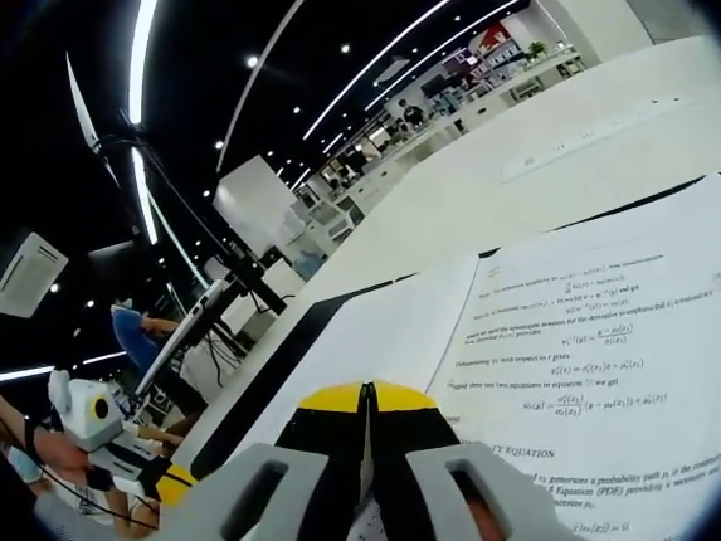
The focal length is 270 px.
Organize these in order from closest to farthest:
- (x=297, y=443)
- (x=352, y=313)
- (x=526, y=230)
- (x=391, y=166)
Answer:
(x=297, y=443) → (x=526, y=230) → (x=352, y=313) → (x=391, y=166)

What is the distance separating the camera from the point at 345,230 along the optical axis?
3.22 metres

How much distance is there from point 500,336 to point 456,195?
275mm

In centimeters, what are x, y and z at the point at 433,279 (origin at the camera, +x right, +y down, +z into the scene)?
(5.7, 0.7, 20.2)

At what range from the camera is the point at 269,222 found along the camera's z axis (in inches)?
162.23

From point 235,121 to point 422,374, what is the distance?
4.00 meters

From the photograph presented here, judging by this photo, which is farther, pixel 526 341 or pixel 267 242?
pixel 267 242

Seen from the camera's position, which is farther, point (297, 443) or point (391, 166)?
point (391, 166)

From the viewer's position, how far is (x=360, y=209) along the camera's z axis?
9.530 feet

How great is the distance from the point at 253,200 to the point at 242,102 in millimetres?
1761

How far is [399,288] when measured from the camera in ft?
0.77

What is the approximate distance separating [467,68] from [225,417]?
5219 millimetres

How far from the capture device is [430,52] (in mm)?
4478

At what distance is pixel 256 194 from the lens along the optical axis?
13.714 ft

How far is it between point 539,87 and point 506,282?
15.996 ft

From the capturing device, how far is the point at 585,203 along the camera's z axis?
13.1 centimetres

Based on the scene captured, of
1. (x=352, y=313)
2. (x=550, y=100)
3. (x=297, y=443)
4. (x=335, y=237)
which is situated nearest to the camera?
(x=297, y=443)

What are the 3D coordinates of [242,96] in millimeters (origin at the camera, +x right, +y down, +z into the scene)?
(-1505, -2204, 2593)

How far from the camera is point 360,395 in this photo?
9.4 centimetres

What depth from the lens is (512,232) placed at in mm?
179

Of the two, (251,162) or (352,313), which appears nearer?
(352,313)

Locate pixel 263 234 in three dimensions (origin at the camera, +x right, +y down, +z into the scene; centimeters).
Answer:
(-158.0, -58.4, 411.3)

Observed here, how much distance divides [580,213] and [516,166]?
0.17 metres
